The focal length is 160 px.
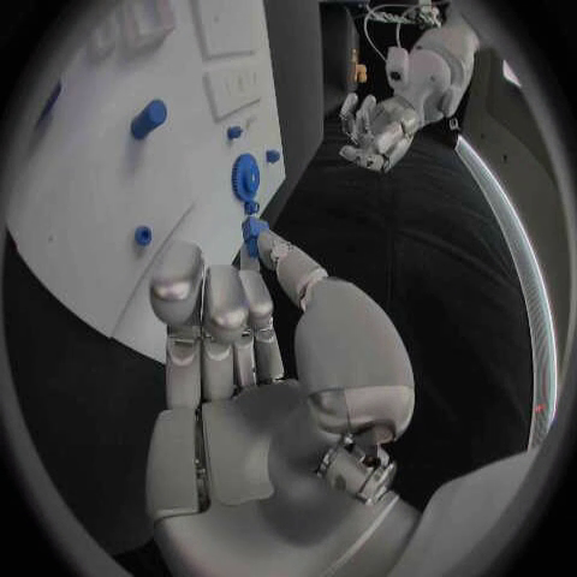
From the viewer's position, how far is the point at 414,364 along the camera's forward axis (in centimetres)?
47.7

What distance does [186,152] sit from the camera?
0.134m

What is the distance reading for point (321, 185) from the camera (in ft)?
3.307

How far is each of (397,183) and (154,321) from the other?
1.404 meters

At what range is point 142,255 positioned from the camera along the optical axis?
0.376 ft

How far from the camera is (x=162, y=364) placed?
0.173m

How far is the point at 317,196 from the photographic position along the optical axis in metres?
0.967

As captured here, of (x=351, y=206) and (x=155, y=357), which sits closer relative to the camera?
(x=155, y=357)

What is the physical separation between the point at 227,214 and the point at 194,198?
2.91 inches

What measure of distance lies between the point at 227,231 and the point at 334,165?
3.945 feet

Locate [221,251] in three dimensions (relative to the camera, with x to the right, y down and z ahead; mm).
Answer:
(-95, -44, 237)

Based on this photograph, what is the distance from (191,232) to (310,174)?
44.70 inches

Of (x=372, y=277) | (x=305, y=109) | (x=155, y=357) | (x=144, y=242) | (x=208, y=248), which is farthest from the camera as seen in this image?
(x=372, y=277)

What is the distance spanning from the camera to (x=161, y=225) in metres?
0.127

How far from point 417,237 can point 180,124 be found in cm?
106.8

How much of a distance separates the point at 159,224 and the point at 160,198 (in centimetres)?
1.9

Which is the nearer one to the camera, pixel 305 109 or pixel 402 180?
pixel 305 109

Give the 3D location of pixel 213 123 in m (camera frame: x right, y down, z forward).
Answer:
(-0.086, -0.161, 0.148)

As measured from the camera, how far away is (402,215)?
0.803 metres

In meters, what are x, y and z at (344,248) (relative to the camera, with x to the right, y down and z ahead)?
(0.307, -0.161, 0.782)

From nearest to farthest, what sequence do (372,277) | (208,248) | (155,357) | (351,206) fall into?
1. (155,357)
2. (208,248)
3. (372,277)
4. (351,206)

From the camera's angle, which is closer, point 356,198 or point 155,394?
point 155,394

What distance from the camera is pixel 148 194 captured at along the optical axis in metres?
0.105
